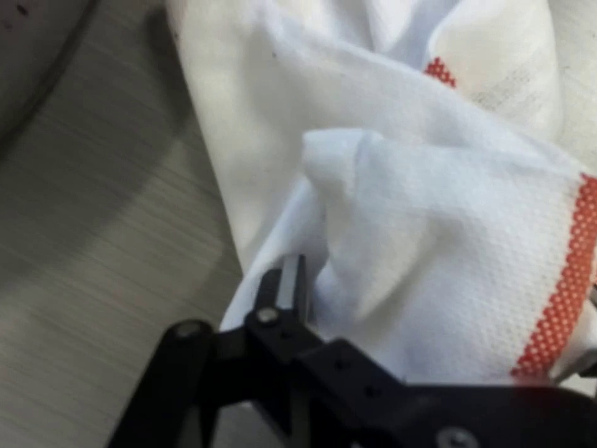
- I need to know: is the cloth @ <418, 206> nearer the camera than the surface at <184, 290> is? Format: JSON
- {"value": true}
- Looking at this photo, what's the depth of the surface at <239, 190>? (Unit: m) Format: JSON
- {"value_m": 0.168}
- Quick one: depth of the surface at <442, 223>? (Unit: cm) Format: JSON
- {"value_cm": 10.6}
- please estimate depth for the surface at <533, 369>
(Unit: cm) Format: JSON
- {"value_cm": 10.1}
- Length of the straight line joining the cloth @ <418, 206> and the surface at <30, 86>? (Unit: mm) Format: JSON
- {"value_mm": 147}
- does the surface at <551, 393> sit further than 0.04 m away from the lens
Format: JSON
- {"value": true}
